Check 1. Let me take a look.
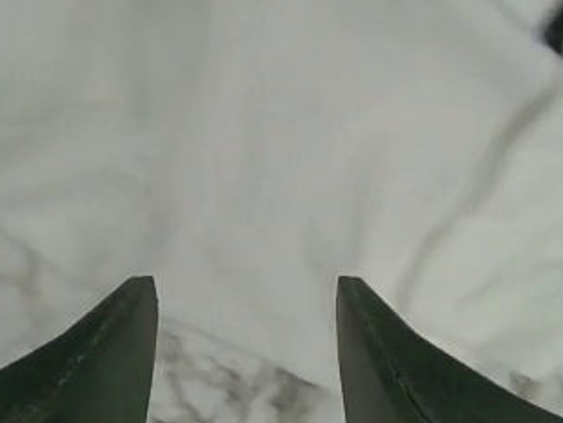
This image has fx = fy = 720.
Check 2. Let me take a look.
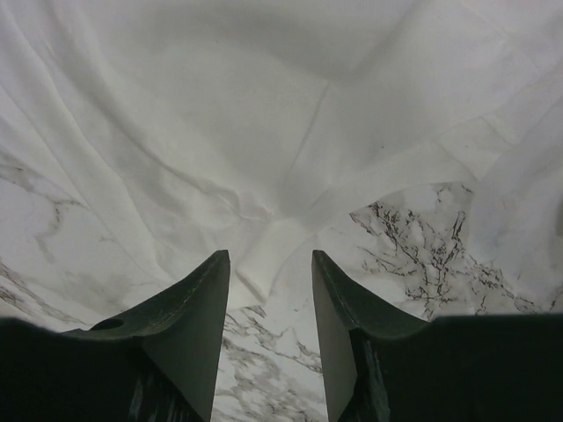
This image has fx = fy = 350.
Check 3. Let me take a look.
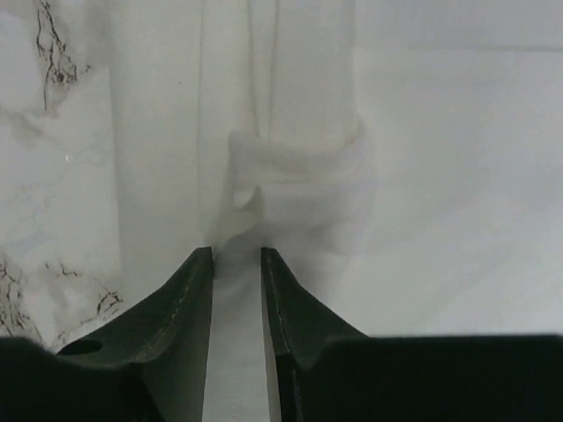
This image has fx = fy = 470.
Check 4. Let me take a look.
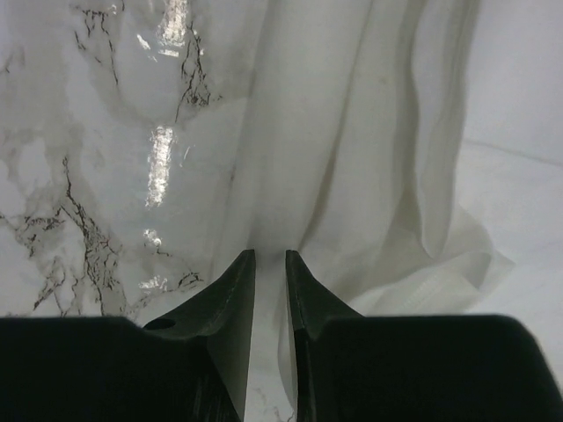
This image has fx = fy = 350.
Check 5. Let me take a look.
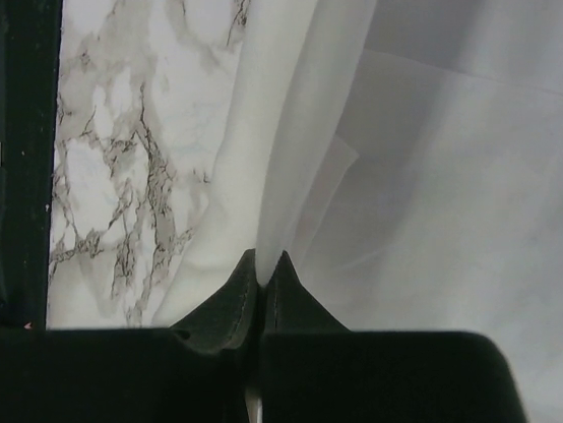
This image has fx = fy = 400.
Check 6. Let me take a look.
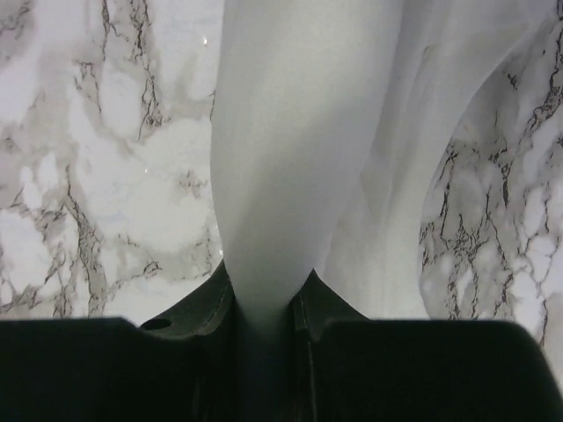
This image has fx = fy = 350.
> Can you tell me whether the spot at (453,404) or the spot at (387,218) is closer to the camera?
spot at (453,404)
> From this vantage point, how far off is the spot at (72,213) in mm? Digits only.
215
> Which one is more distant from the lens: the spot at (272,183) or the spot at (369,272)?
spot at (369,272)
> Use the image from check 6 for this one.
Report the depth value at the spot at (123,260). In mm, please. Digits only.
216
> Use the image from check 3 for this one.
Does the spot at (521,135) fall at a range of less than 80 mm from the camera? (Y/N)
N
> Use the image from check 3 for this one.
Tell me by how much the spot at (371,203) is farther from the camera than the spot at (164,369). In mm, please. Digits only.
84
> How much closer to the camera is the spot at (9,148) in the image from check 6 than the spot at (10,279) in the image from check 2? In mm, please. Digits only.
37
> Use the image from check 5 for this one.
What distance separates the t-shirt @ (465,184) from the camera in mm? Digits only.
147
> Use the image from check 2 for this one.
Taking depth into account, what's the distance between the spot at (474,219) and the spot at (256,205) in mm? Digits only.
129
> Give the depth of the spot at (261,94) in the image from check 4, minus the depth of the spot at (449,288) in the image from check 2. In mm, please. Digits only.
-90
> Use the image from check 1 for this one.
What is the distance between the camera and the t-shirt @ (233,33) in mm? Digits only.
240
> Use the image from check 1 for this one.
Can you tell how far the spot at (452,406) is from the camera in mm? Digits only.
83
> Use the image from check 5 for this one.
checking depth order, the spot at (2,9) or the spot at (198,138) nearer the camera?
spot at (198,138)
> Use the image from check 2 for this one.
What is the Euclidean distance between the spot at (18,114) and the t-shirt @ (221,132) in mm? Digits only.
105
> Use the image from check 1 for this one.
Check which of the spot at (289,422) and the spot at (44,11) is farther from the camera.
spot at (289,422)
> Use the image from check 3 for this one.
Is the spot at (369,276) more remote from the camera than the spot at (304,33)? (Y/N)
Y
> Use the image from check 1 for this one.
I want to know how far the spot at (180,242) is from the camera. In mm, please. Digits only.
263
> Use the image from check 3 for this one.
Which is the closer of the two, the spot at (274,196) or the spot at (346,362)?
spot at (346,362)
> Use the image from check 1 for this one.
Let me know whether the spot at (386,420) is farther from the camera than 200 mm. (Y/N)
N
